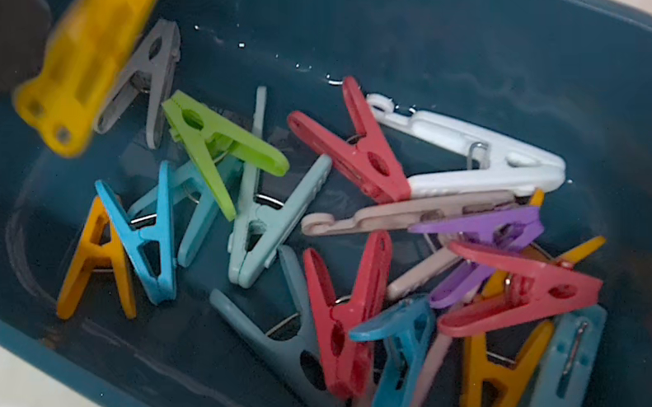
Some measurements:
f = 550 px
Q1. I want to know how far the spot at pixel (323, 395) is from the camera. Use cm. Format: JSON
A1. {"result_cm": 18.6}

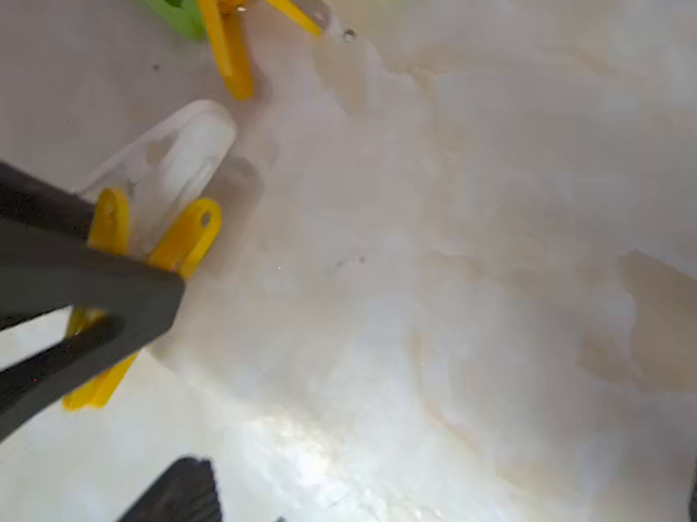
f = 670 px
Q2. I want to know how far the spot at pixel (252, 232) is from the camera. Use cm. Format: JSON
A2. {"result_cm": 20.5}

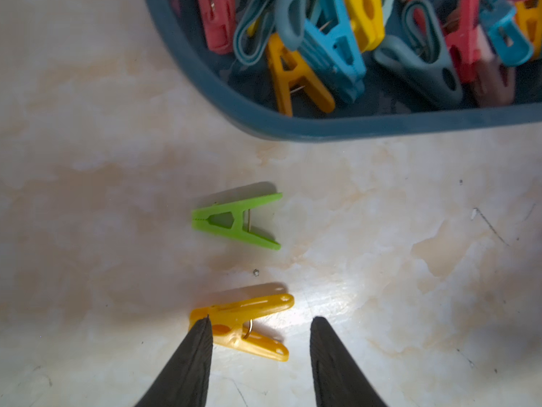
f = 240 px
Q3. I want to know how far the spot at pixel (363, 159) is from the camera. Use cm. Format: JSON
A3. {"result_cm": 14.6}

